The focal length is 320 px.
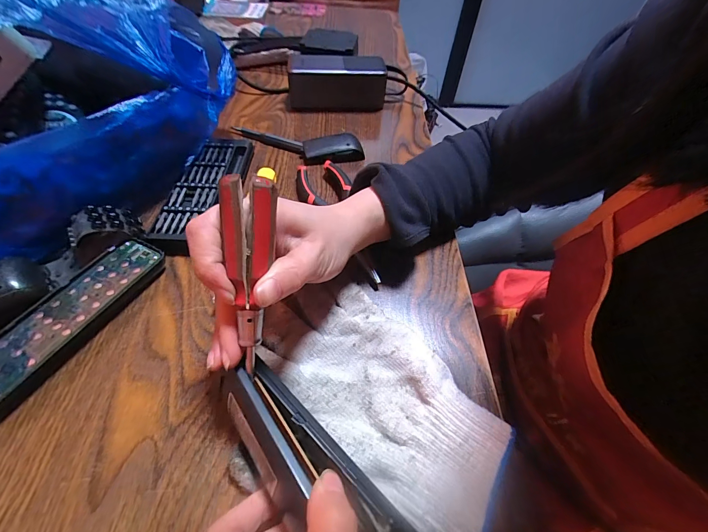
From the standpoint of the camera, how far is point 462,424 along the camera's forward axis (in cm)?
19.9

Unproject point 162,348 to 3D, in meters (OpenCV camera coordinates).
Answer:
(-0.138, 0.059, 0.233)

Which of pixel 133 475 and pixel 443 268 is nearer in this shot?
pixel 133 475

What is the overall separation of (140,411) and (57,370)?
6.9cm

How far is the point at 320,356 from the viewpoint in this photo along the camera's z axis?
0.734ft

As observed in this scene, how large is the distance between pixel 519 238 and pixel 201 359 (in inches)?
19.63

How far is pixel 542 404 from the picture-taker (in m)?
0.326

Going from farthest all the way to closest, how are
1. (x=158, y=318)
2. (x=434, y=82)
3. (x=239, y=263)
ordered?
(x=434, y=82) > (x=158, y=318) > (x=239, y=263)

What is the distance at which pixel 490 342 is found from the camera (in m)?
0.382

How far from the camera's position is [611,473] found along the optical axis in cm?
24.4

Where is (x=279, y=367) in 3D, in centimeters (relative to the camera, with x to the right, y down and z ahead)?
(-5.0, 6.8, 21.9)

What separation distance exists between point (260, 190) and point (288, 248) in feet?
0.150

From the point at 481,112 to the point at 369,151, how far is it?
160.1cm

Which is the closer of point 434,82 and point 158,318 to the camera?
point 158,318

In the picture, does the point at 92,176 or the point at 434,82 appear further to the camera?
the point at 434,82

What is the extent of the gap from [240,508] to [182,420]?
7.2 centimetres

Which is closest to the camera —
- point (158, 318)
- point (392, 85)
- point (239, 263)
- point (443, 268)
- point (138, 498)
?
point (239, 263)

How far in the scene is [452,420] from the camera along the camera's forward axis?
0.657 ft

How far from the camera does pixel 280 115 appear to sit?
42.8 cm

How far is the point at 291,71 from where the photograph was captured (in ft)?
1.323

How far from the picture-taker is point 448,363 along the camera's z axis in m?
0.239

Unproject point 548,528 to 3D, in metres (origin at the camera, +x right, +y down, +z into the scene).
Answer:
(0.178, 0.239, 0.296)

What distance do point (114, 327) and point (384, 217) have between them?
0.215 m
